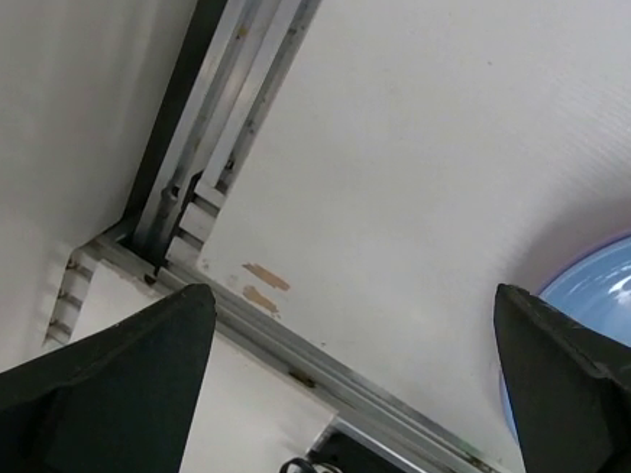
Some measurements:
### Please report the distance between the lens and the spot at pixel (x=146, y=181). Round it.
42 centimetres

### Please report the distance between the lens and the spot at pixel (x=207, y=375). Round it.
40 centimetres

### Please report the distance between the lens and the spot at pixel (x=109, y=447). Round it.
9 centimetres

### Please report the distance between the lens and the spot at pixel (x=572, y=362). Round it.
9 centimetres

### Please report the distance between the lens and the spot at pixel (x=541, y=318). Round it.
11 centimetres

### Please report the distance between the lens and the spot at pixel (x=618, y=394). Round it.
7 centimetres

